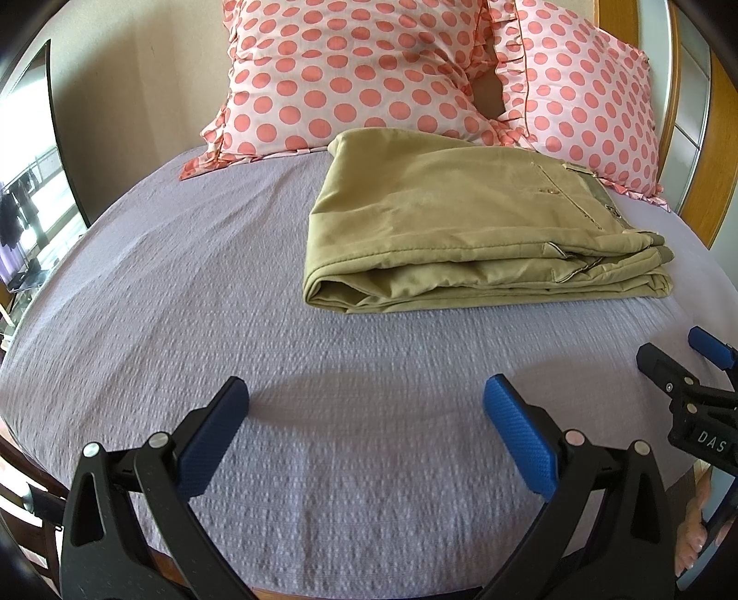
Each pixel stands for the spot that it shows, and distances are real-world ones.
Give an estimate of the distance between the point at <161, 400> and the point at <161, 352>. about 3.1 cm
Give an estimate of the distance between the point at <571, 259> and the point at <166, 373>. about 23.4 cm
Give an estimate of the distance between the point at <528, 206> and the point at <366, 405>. about 19.2 cm
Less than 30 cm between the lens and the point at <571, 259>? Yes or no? yes
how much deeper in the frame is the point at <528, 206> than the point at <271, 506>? about 10.8 cm
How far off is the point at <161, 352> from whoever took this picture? about 12.5 cm
